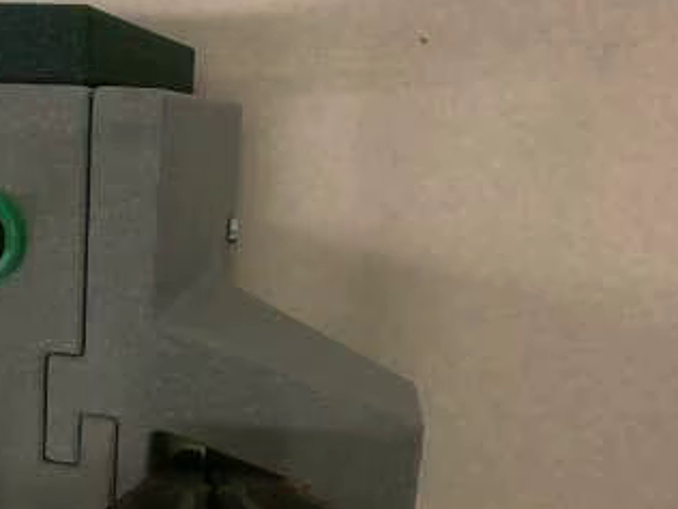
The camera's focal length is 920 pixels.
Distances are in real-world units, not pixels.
* **Euclidean distance pixel 252,359 to pixel 425,31:** 5.4 centimetres
* **pixel 479,312 camera depth:** 13.9 centimetres
* **deeper object, pixel 252,359 vs pixel 425,31:** pixel 425,31
* **pixel 144,119 distance from lens:** 10.8 centimetres
